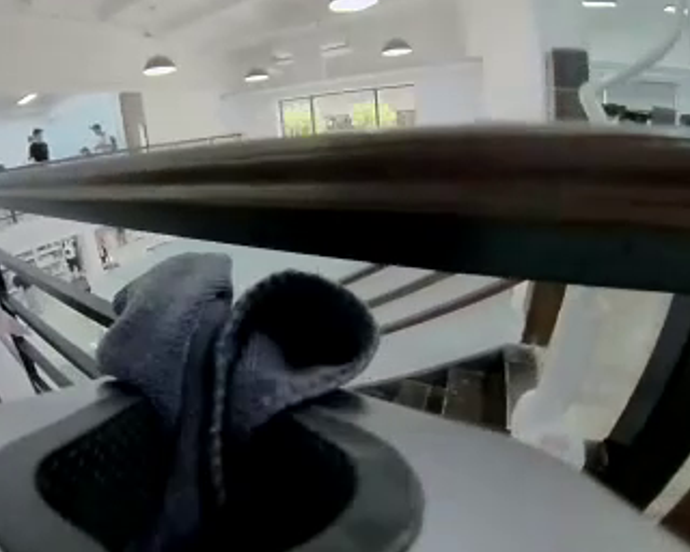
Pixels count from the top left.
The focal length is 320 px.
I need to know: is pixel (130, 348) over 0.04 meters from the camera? Yep
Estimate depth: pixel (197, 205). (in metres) It's 0.20 meters away.
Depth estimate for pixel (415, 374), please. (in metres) 1.90 meters from the camera.
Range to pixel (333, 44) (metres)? Depth: 5.34 meters.
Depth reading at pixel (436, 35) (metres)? Looks like 5.34 meters.
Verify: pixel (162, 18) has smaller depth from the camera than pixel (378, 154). Nope
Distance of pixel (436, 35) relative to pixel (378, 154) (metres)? Close to 6.94 meters.
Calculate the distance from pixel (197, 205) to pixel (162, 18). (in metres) Straight line: 6.06 meters.
